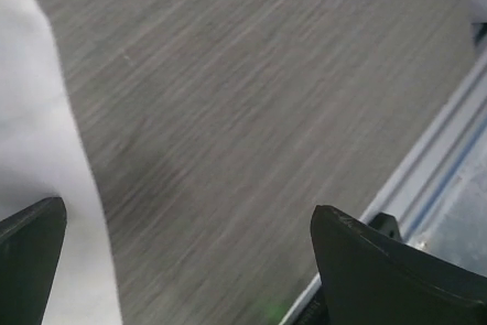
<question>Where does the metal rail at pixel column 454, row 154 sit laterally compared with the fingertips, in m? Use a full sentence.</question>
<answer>The arm's lateral step to align the jaws with the metal rail at pixel column 454, row 154 is 0.213 metres to the right.</answer>
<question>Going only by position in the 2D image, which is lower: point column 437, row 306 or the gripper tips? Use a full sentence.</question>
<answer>Point column 437, row 306 is lower in the 2D image.</answer>
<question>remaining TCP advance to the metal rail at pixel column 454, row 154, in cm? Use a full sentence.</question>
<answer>In the gripper's forward direction, the gap from the tips to the metal rail at pixel column 454, row 154 measures 14.9 centimetres.</answer>
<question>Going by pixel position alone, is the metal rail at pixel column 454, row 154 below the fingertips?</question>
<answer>No.</answer>
